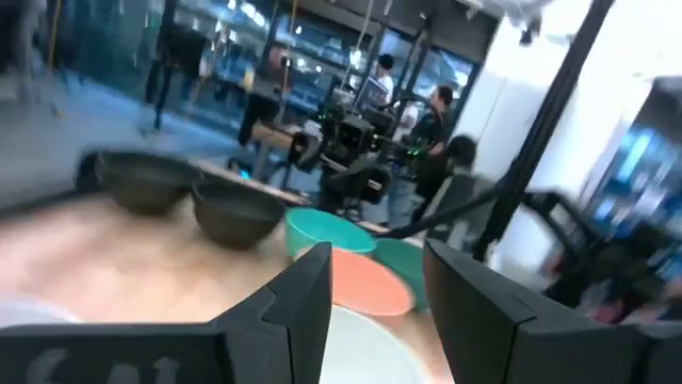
Question: Report the distance the white bowl at x=368, y=357 lies ahead of the fingertips along the gripper's heading. (Unit: cm) Answer in a sentence.
Answer: The axial distance from the jaws to the white bowl at x=368, y=357 is 16.7 cm.

Question: how far ahead along the gripper direction is the orange bowl at x=370, y=291
(Unit: cm) Answer in a sentence.
Answer: Along the gripper's pointing direction, the orange bowl at x=370, y=291 lies ahead of the fingertips by 29.7 cm.

Question: Estimate the vertical offset, in the tool frame, from the end-effector axis to the orange bowl at x=370, y=291. (Unit: cm) Answer in a sentence.
Answer: On the wrist cam picture, the orange bowl at x=370, y=291 is away from where the fingers aim, vertically, by 22.5 cm down.

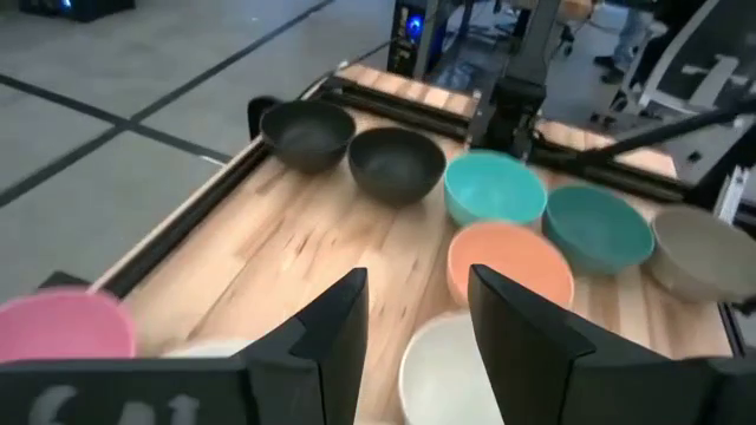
Question: Report the distance the pink bowl at x=62, y=324 lies ahead of the fingertips along the gripper's heading. (Unit: cm) Answer in a sentence.
Answer: The axial distance from the jaws to the pink bowl at x=62, y=324 is 20.5 cm.

Question: how far ahead along the gripper direction is the white bowl at x=444, y=387
(Unit: cm) Answer in a sentence.
Answer: Along the gripper's pointing direction, the white bowl at x=444, y=387 lies ahead of the fingertips by 22.6 cm.

Question: Estimate the vertical offset, in the tool frame, from the end-effector axis to the pink bowl at x=62, y=324. (Unit: cm) Answer in a sentence.
Answer: On the wrist cam picture, the pink bowl at x=62, y=324 is away from where the fingers aim, vertically, by 16.4 cm down.

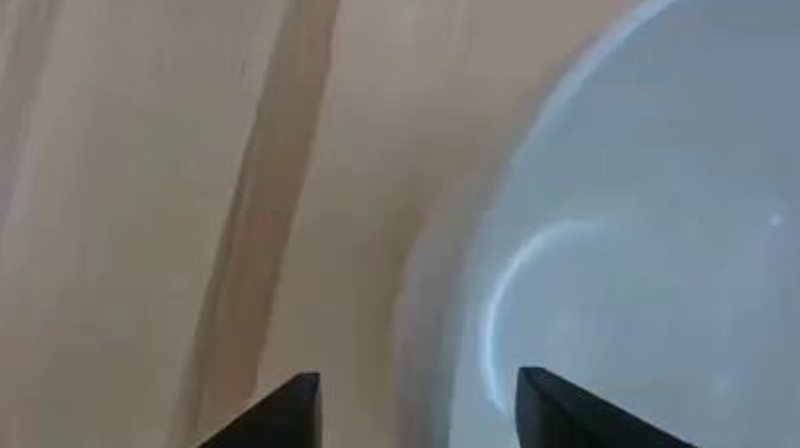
Question: Report the distance the white bowl at x=712, y=250 lies ahead of the fingertips along the gripper's heading. (Unit: cm) Answer in a sentence.
Answer: The axial distance from the jaws to the white bowl at x=712, y=250 is 5.3 cm.

Question: Estimate the vertical offset, in the tool frame, from the end-effector axis to the white bowl at x=712, y=250. (Unit: cm) Answer in a sentence.
Answer: On the wrist cam picture, the white bowl at x=712, y=250 is away from where the fingers aim, vertically, by 1.1 cm up.

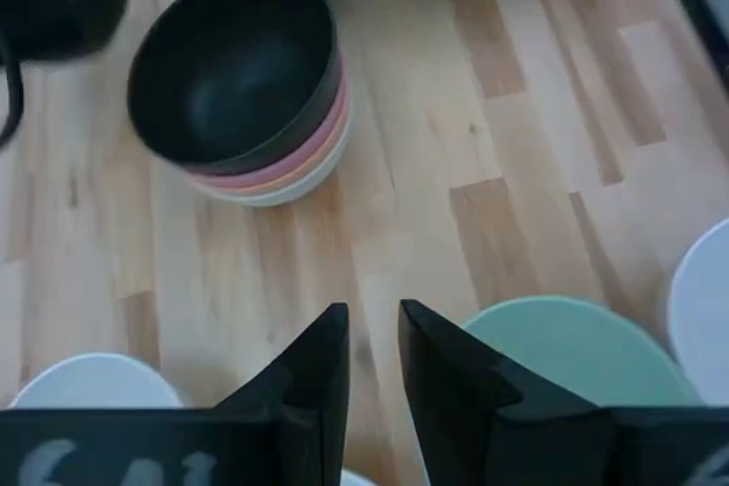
Question: Report the distance the white bowl at x=714, y=299 lies ahead of the fingertips along the gripper's heading. (Unit: cm) Answer in a sentence.
Answer: The axial distance from the jaws to the white bowl at x=714, y=299 is 15.2 cm.

Question: Estimate the vertical offset, in the tool frame, from the end-effector axis to the pale green bowl at x=564, y=337. (Unit: cm) Answer in a sentence.
Answer: On the wrist cam picture, the pale green bowl at x=564, y=337 is away from where the fingers aim, vertically, by 9.3 cm down.

